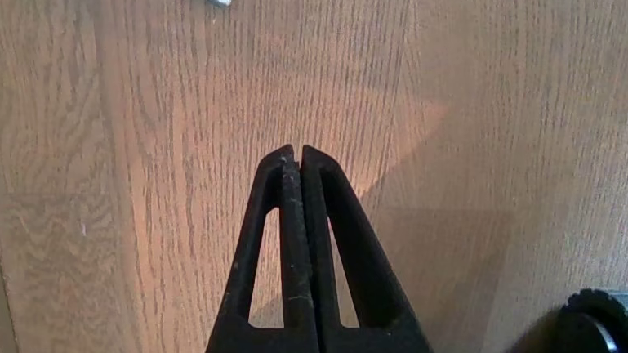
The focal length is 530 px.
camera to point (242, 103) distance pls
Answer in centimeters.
~46.0 centimeters
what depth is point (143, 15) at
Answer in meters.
~0.422 meters
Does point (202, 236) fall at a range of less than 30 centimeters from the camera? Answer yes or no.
no
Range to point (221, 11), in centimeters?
~42.9 centimeters
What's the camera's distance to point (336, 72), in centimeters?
~45.7 centimeters
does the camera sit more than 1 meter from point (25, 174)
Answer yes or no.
no
